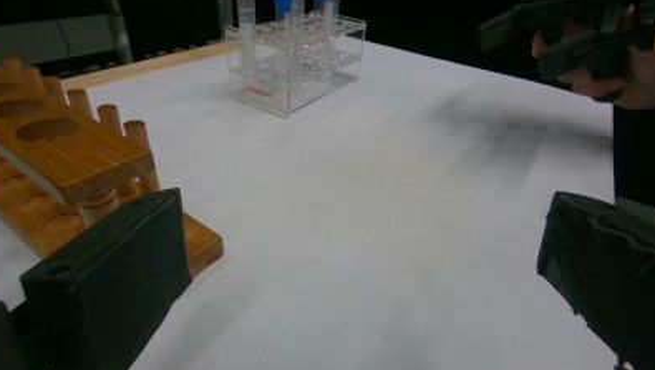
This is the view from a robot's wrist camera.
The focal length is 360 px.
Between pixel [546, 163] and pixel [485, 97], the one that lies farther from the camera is pixel [485, 97].
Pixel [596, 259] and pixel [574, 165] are 32.9 cm apart.
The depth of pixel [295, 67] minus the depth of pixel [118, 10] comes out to -117.0 cm.
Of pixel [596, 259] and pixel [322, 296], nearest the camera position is pixel [596, 259].
